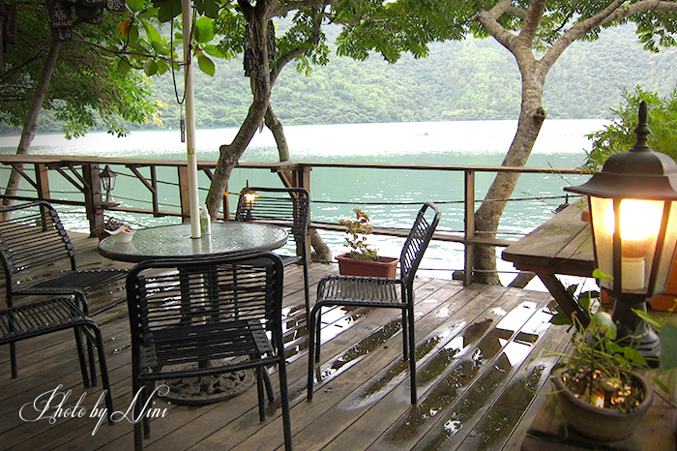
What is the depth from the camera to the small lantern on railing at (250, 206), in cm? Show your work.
Edges: (250, 190), (247, 219)
Physical size across the view ≈ 16.8 cm
Apparent size = sqrt((250 - 247)^2 + (219 - 190)^2) = 29 px
Focal length ≈ 530 px
Distance = focal length * physical size / apparent size = 530 * 16.8 / 29 = 307.0 cm
